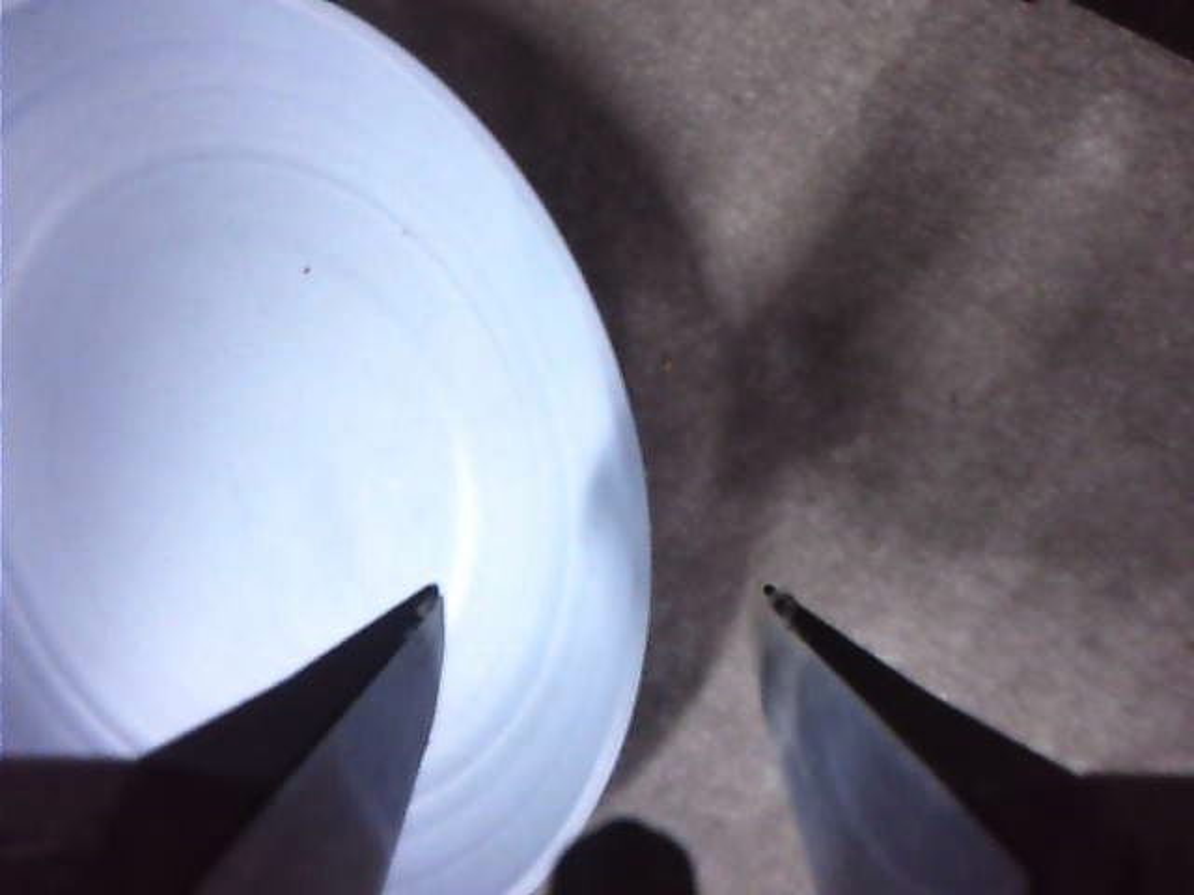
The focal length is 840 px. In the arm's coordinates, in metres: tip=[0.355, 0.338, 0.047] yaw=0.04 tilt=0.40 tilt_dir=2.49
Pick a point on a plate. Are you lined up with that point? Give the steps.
Plate: pixel (312, 383)
Spot straight below the gripper: (621, 597)
Error right in the image ≈ -0.073 m
Error up in the image ≈ 0.032 m
Image right, in the arm's axes = (cos(yaw), sin(yaw)) = (cos(0.04), sin(0.04)) = (0.999, 0.040)
Image up, in the arm's axes = (-sin(yaw), cos(yaw)) = (-0.040, 0.999)
Move = error right * image right + error up * image up = -0.073 * (0.999, 0.040) + 0.032 * (-0.040, 0.999) = (-0.074, 0.029) m
Target = tip + move = (0.355, 0.338) + (-0.074, 0.029) = (0.281, 0.367) m
Distance to move = sqrt((-0.074)^2 + 0.029^2) = 0.079 m
Lined up (within 0.02 m)? 0.079 >= 0.02, so no
